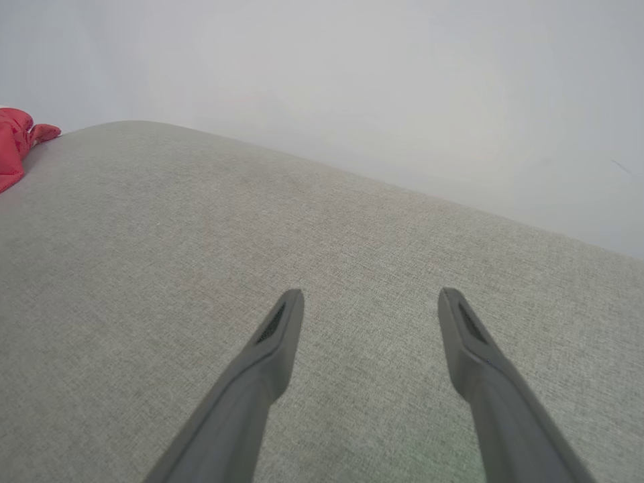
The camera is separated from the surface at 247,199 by 30 cm.
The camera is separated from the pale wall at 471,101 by 38 cm.
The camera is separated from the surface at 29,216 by 31 cm.
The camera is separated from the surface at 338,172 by 35 cm.
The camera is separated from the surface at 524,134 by 36 cm.
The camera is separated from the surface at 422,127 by 43 cm.
